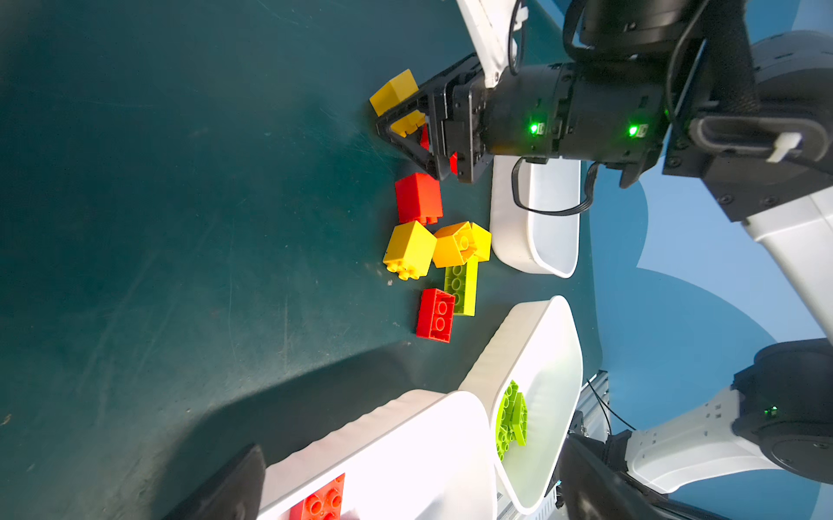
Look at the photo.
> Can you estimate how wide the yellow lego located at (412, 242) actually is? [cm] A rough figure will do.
4 cm.
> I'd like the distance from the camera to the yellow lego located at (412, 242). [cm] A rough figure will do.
26 cm.
